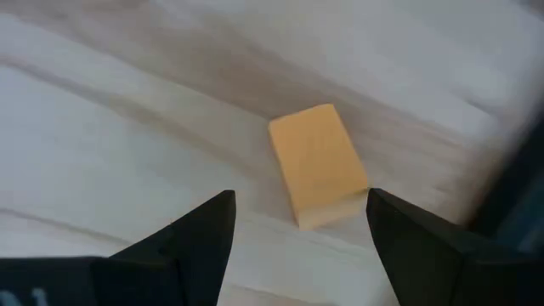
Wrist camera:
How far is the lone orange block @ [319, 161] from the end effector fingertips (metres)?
about 0.018 m
